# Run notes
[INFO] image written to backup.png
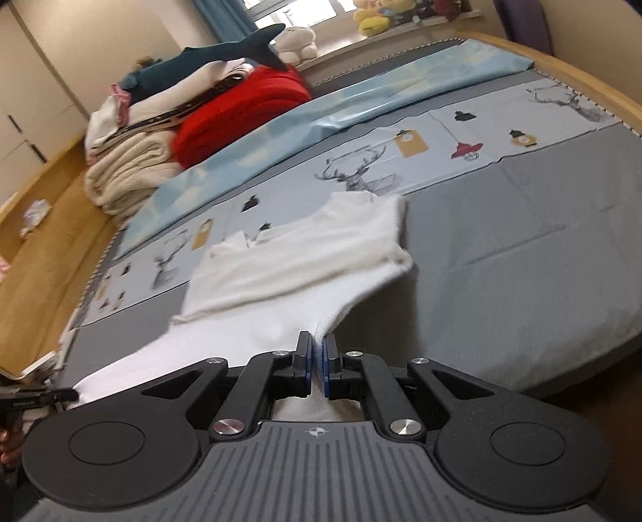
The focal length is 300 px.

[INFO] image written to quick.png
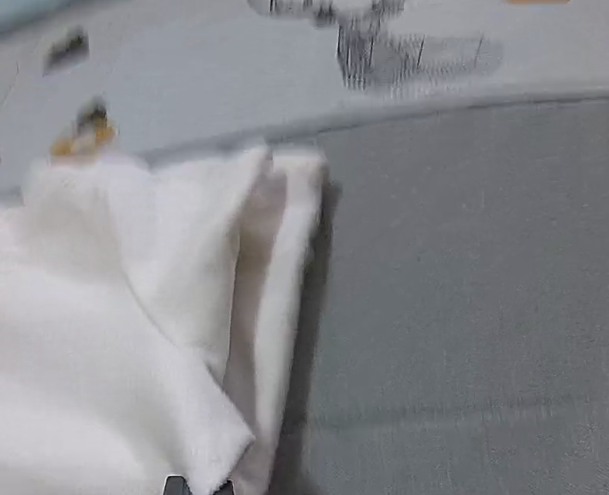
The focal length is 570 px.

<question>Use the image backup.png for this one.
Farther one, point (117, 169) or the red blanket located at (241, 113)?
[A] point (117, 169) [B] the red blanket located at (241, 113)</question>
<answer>[A]</answer>
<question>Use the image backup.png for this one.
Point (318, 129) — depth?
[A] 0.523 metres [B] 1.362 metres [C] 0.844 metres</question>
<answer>[C]</answer>
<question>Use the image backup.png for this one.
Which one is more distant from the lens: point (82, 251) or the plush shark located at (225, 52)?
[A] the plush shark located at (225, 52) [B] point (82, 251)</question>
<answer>[B]</answer>
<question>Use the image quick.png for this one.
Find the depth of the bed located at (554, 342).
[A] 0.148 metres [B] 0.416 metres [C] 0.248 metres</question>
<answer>[C]</answer>
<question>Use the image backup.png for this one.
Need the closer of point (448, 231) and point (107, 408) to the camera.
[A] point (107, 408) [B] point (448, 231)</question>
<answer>[A]</answer>
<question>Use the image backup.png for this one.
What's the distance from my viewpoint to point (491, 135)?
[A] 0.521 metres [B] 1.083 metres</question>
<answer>[A]</answer>
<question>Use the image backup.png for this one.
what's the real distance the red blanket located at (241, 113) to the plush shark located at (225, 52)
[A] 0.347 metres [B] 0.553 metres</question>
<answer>[A]</answer>
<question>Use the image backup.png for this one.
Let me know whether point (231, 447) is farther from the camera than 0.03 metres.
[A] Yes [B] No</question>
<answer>[A]</answer>
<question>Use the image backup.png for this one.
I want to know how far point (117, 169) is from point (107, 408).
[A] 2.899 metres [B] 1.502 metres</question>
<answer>[B]</answer>
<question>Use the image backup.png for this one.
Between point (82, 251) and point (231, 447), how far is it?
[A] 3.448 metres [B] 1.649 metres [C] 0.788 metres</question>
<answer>[B]</answer>
